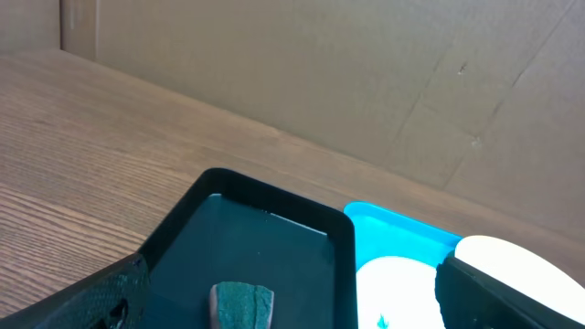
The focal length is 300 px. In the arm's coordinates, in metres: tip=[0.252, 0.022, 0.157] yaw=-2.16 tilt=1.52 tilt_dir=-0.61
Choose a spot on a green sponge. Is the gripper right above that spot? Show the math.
Green sponge: pixel (242, 306)
Spot straight below the gripper: below the image
Error right in the image ≈ 0.007 m
Error up in the image ≈ 0.079 m
Image right, in the arm's axes = (cos(yaw), sin(yaw)) = (cos(-2.16), sin(-2.16)) = (-0.556, -0.831)
Image up, in the arm's axes = (-sin(yaw), cos(yaw)) = (0.831, -0.556)
Move = error right × image right + error up × image up = 0.007 × (-0.556, -0.831) + 0.079 × (0.831, -0.556) = (0.062, -0.050) m
New position = tip + move = (0.252, 0.022) + (0.062, -0.050) = (0.314, -0.028) m
Length of the move = √(0.062² + (-0.050)²) = 0.080 m
Lined up (within 0.02 m)? 0.080 ≥ 0.02, so no
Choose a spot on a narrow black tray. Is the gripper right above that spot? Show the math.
Narrow black tray: pixel (266, 229)
Spot straight below the gripper: below the image
Error right in the image ≈ 0.024 m
Error up in the image ≈ 0.200 m
Image right, in the arm's axes = (cos(yaw), sin(yaw)) = (cos(-2.16), sin(-2.16)) = (-0.556, -0.831)
Image up, in the arm's axes = (-sin(yaw), cos(yaw)) = (0.831, -0.556)
Move = error right × image right + error up × image up = 0.024 × (-0.556, -0.831) + 0.200 × (0.831, -0.556) = (0.153, -0.131) m
New position = tip + move = (0.252, 0.022) + (0.153, -0.131) = (0.405, -0.109) m
Length of the move = √(0.153² + (-0.131)²) = 0.201 m
Lined up (within 0.02 m)? 0.201 ≥ 0.02, so no
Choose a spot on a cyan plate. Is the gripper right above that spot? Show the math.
Cyan plate: pixel (391, 238)
Spot straight below the gripper: below the image
Error right in the image ≈ 0.204 m
Error up in the image ≈ 0.248 m
Image right, in the arm's axes = (cos(yaw), sin(yaw)) = (cos(-2.16), sin(-2.16)) = (-0.556, -0.831)
Image up, in the arm's axes = (-sin(yaw), cos(yaw)) = (0.831, -0.556)
Move = error right × image right + error up × image up = 0.204 × (-0.556, -0.831) + 0.248 × (0.831, -0.556) = (0.093, -0.307) m
New position = tip + move = (0.252, 0.022) + (0.093, -0.307) = (0.345, -0.285) m
Length of the move = √(0.093² + (-0.307)²) = 0.321 m
Lined up (within 0.02 m)? 0.321 ≥ 0.02, so no
